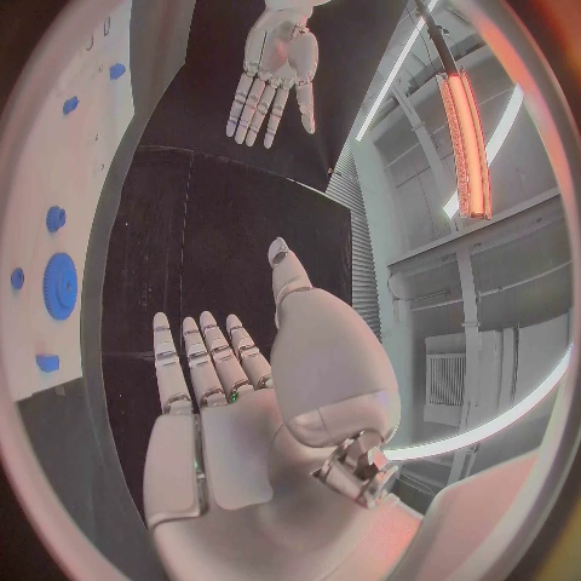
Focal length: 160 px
| the point at (396, 131) distance to camera | 6.3 feet |
| true distance the point at (391, 134) to the point at (396, 131) | 0.4 feet |
| the point at (391, 134) camera distance | 6.7 feet |
